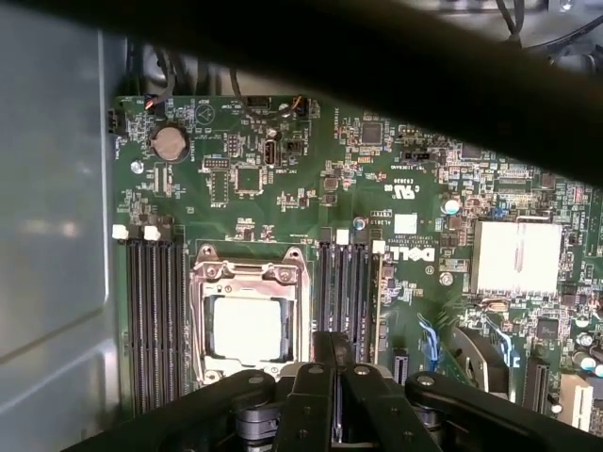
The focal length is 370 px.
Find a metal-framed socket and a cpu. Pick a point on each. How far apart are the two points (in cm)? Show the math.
Metal-framed socket: pixel (203, 282), depth ≈ 23.3 cm
Cpu: pixel (247, 330), depth ≈ 23.1 cm
Offset in the image plane ≈ 4.0 cm
Depth offset = 23.3 − 23.1 = 0.2 cm
Straight-line distance = √(offset in the image plane² + depth offset²) = √(4.0² + 0.2²) = 4.0 cm
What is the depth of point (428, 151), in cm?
21.7
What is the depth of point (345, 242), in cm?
20.9
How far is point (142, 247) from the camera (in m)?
0.23
